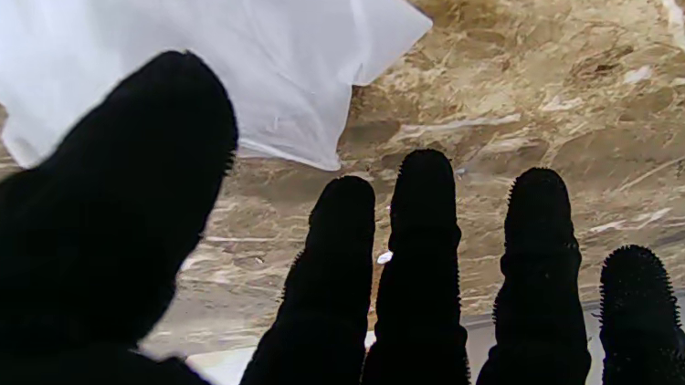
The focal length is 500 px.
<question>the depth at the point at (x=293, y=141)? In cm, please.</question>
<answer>I'd say 18 cm.</answer>
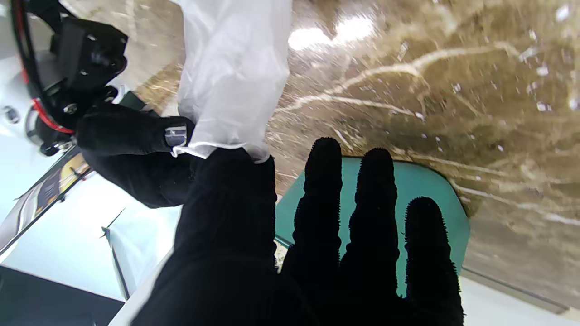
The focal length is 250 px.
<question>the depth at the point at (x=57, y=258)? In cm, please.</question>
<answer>I'd say 210 cm.</answer>
